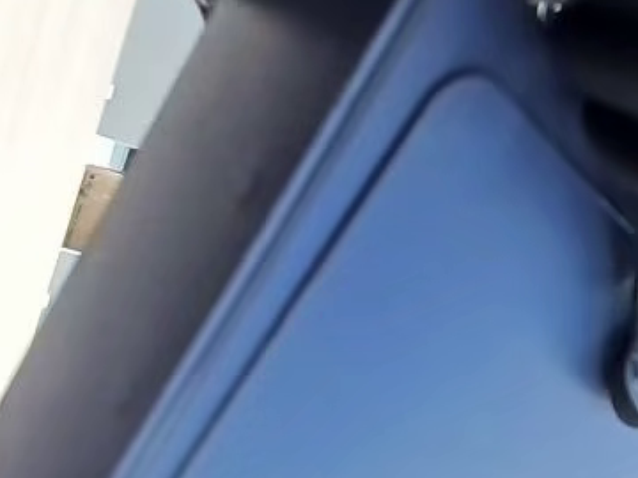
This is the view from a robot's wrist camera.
**Question:** Which has the larger depth value, the surface at (610, 89) or the surface at (521, 420)?
**Answer:** The surface at (521, 420)

**Question:** Give the depth of the surface at (34, 468) relative to the camera. A rough figure will do.
**Answer:** 0.08m

**Question:** Judging from the image, how far is the surface at (610, 89) from the surface at (495, 298)? A rough figure will do.
**Answer:** 0.03m

**Question:** Quick one: depth of the surface at (332, 393)? A rough figure will do.
**Answer:** 0.07m

**Question:** Estimate the camera's range to the surface at (495, 298). A rough figure will do.
**Answer:** 0.08m

**Question:** Which object has the greater depth, the surface at (614, 354) or the surface at (500, 121)?
**Answer:** The surface at (614, 354)

